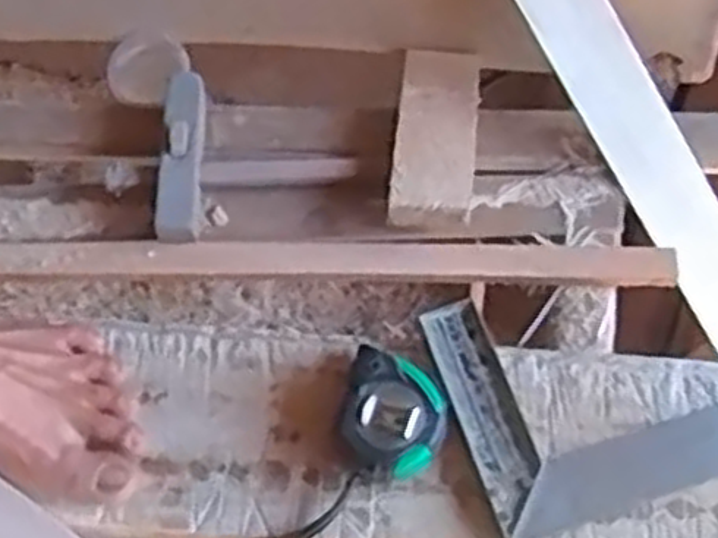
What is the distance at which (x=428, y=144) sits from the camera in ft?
2.78

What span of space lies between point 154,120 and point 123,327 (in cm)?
26.1

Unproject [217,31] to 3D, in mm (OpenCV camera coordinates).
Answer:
(-122, -204, 898)

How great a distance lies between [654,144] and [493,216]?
0.14 meters

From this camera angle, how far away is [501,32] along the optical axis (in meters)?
0.88

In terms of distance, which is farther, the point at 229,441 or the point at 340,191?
the point at 340,191

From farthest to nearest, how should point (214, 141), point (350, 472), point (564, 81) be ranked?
1. point (214, 141)
2. point (564, 81)
3. point (350, 472)

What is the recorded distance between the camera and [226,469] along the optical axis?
657 mm

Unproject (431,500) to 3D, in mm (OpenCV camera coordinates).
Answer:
(44, 141, 644)

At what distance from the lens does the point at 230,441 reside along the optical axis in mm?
665

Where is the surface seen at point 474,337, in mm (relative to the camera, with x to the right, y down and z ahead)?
(74, 44, 678)

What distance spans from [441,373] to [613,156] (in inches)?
11.10

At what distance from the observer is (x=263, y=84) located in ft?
4.53

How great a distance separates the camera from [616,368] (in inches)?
26.68

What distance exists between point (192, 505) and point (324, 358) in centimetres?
12.4

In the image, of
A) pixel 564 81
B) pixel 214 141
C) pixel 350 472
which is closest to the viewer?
pixel 350 472

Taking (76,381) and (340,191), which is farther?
(340,191)

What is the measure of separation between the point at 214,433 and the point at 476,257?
0.27m

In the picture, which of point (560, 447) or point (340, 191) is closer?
point (560, 447)

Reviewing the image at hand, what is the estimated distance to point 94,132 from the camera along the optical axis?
906 millimetres

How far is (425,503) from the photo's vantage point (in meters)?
0.64

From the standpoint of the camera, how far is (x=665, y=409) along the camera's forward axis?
661 millimetres

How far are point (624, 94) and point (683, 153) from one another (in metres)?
0.07
